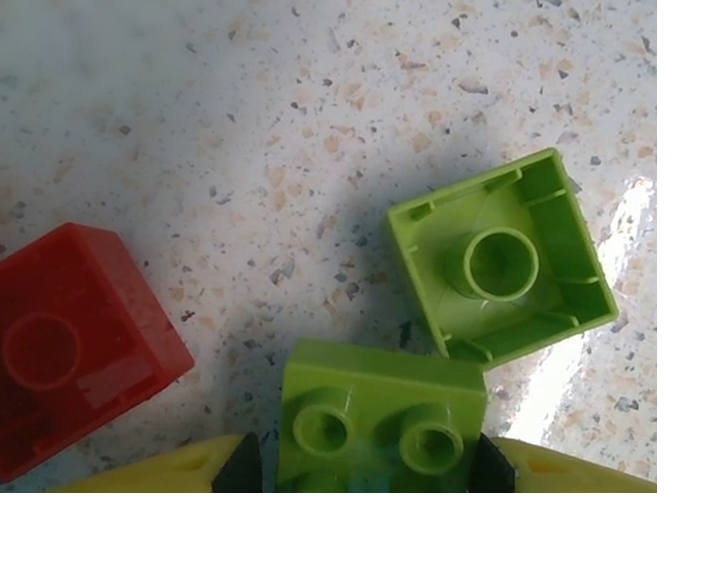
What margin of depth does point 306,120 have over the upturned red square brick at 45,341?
2.3cm

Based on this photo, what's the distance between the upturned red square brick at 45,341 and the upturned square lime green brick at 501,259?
8.2cm

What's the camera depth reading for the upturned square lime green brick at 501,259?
10.0cm

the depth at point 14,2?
11.7cm

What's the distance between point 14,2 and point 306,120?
6.5cm

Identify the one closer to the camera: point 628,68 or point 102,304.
Point 102,304

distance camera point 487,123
11.6cm

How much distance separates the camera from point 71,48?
11.7cm

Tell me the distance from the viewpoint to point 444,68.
11.6cm

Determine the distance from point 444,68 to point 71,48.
7.8cm

